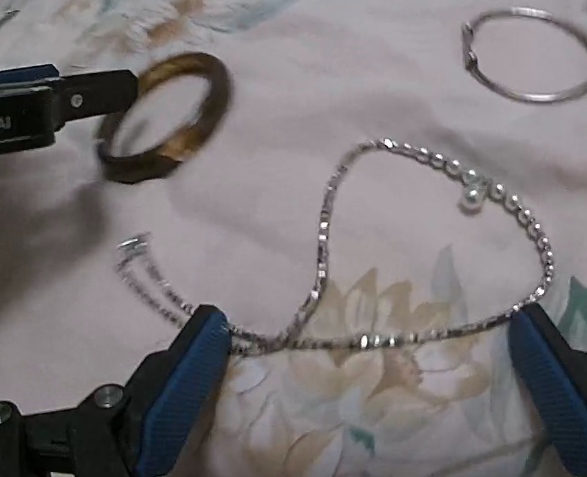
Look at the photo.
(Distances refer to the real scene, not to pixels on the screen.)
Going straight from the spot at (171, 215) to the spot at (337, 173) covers 65 mm.
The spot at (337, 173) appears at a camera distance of 142 mm.
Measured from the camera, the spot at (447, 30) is 170 mm away.
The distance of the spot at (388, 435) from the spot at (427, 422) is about 10 mm.
